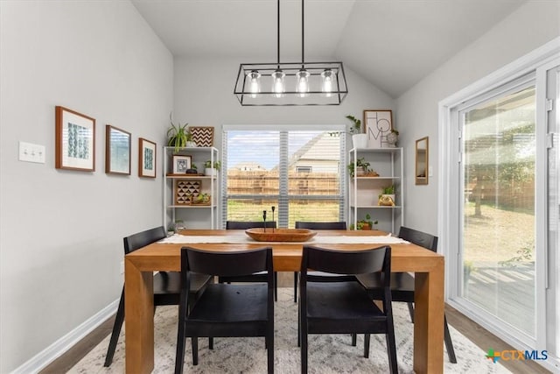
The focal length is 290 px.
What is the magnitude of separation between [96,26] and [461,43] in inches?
115

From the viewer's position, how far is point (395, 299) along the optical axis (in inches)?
70.2

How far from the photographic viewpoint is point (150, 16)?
2.99 metres

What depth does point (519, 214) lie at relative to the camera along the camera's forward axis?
2.04 metres

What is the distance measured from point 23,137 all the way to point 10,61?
1.28 ft

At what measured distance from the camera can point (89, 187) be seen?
2178mm

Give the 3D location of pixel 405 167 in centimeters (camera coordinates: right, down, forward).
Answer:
(158, -24, 365)

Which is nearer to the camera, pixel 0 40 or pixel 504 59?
pixel 0 40

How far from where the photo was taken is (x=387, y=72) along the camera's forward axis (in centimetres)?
345

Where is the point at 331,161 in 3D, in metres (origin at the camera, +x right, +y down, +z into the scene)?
(0.71, -0.35, 4.00)

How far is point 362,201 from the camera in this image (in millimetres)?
3871

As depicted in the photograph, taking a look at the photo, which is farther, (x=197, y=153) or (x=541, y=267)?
(x=197, y=153)

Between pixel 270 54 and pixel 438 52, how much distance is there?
6.60 ft

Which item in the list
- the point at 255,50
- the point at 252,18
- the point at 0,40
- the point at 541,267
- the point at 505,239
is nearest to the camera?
the point at 0,40

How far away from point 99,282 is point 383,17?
337cm

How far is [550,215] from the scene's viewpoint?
1.73 meters

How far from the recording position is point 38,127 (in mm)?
1711

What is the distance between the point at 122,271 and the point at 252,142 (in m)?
2.19

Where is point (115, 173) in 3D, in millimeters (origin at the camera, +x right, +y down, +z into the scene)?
(-1416, -113, 2488)

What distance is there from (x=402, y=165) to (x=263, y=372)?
2.91m

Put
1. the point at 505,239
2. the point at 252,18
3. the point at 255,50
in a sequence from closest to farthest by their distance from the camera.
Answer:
the point at 505,239
the point at 252,18
the point at 255,50

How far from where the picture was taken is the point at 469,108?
8.45ft

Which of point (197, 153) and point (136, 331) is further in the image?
point (197, 153)
